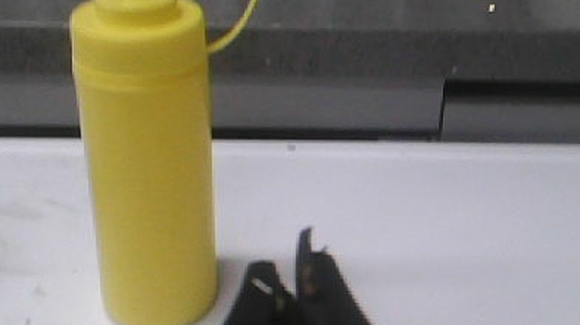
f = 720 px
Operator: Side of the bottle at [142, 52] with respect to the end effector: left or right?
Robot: Left
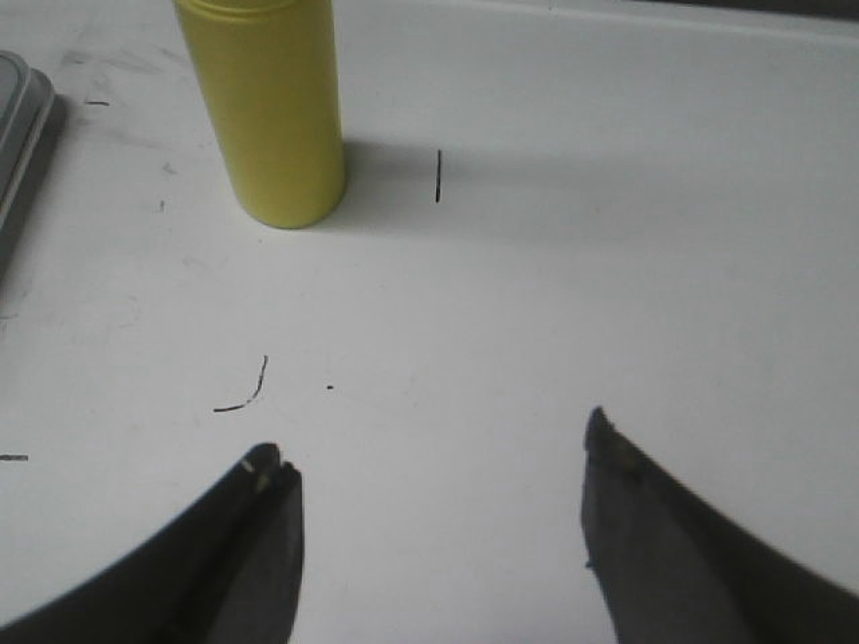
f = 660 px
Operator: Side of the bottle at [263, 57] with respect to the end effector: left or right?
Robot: Left
